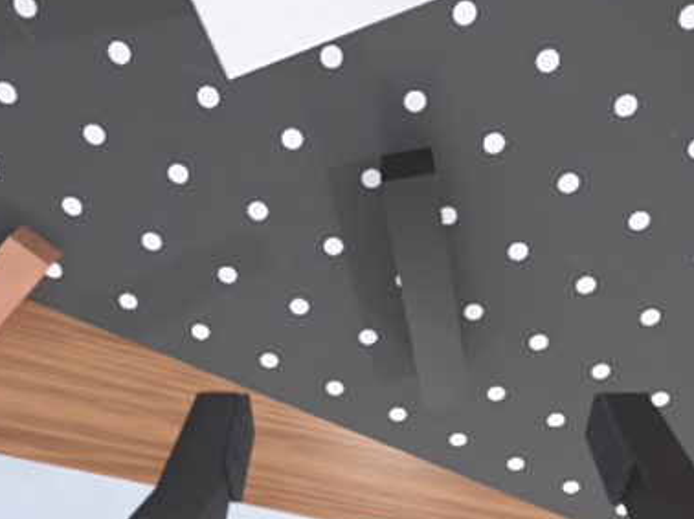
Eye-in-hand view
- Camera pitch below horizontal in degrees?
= 61
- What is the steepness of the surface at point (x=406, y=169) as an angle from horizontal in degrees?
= 89
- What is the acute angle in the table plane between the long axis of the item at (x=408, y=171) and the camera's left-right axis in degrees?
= 78
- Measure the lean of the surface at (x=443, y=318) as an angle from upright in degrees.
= 90
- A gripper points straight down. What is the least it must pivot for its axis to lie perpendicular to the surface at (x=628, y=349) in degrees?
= 0
